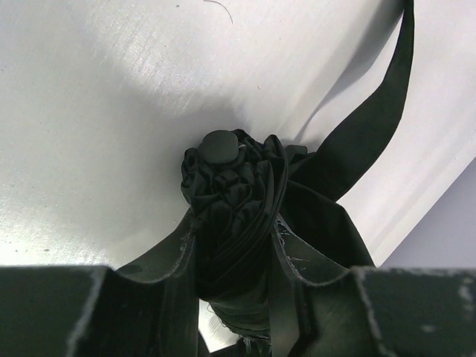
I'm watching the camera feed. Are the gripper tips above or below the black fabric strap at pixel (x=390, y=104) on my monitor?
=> Below.
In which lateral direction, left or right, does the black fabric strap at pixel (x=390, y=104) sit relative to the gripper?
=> Right.
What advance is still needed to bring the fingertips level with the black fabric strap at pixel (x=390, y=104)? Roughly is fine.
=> 0.06 metres.
